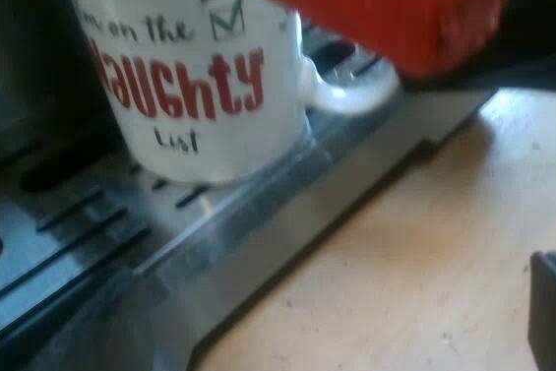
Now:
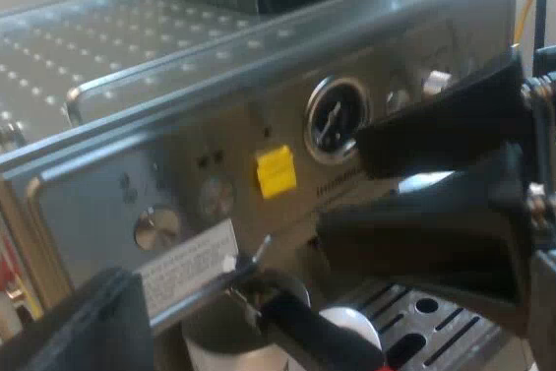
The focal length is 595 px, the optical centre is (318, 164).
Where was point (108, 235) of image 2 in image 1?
out of view
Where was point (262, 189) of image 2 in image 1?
out of view
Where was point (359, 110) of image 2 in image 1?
out of view
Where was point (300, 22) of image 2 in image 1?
out of view
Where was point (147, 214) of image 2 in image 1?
out of view
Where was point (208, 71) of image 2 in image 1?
out of view
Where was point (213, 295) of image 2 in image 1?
out of view
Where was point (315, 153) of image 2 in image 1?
out of view
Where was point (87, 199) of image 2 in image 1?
out of view
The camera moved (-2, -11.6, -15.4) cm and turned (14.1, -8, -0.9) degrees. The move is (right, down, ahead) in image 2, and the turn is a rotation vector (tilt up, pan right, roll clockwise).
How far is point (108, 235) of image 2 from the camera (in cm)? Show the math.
Same point in image 1: out of view, so can't triangulate
Estimated depth ≈ 23.3 cm
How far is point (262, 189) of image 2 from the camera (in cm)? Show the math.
Same point in image 1: out of view, so can't triangulate
Estimated depth ≈ 27.5 cm
